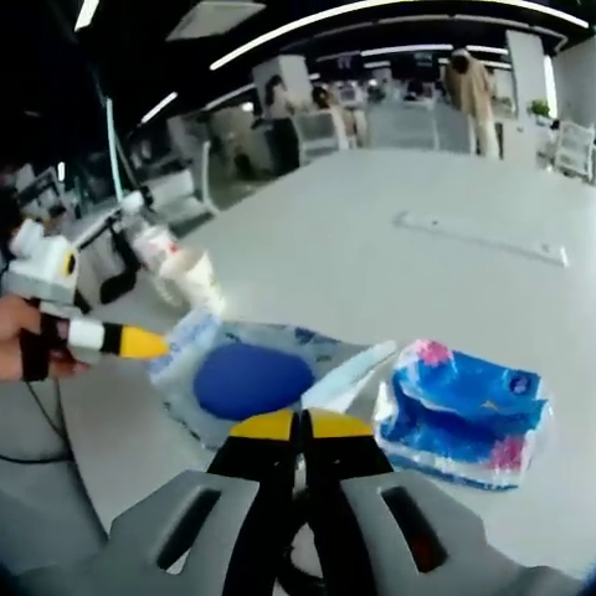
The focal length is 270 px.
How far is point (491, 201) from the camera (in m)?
0.39
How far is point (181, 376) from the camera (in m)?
0.24
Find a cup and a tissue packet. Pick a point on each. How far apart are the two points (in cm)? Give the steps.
Cup: at (195, 273), depth ≈ 28.2 cm
Tissue packet: at (460, 416), depth ≈ 14.2 cm
Gap across the image ≈ 24.9 cm
Depth gap = 28.2 - 14.2 = 14.0 cm
Straight-line distance = √(gap across the image² + depth gap²) = √(24.9² + 14.0²) = 28.6 cm
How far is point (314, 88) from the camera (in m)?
2.12
